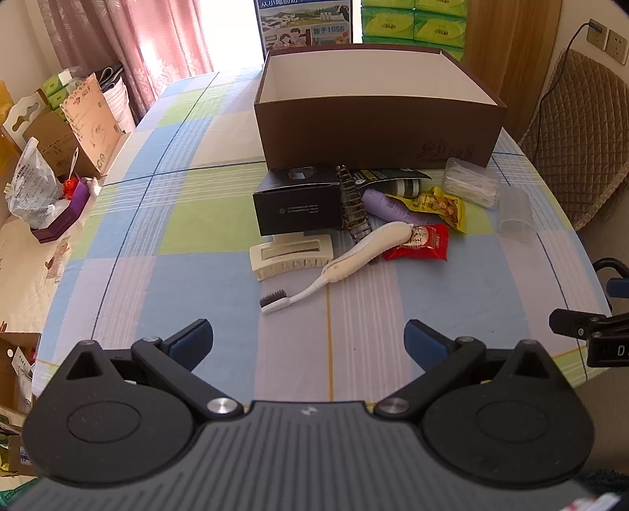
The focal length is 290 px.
Prompt: In a largest-first ranking, would it be wrong to place the black FLYCO shaver box seen at (x=300, y=199) ahead of the brown box seen at (x=352, y=105)? Answer in JSON.
Response: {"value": "yes"}

Prompt: After setting the jaws for the black FLYCO shaver box seen at (x=300, y=199) and then reaching for the brown box seen at (x=352, y=105), is the jaw gap too wide or too narrow? Answer in JSON.
Response: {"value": "too narrow"}

